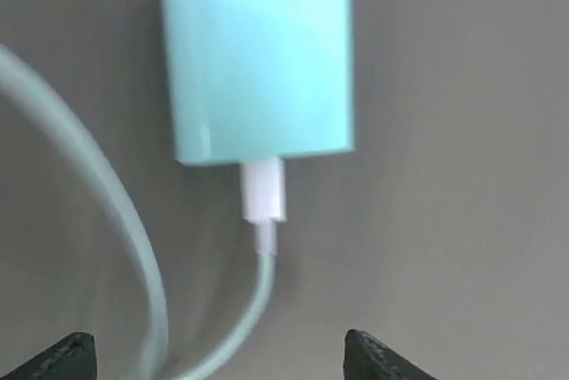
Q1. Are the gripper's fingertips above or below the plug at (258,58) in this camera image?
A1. In the camera image, the gripper's fingertips are below the plug at (258,58).

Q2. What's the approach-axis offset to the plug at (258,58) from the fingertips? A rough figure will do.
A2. Around 3 cm to go.

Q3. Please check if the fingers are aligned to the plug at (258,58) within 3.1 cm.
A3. no

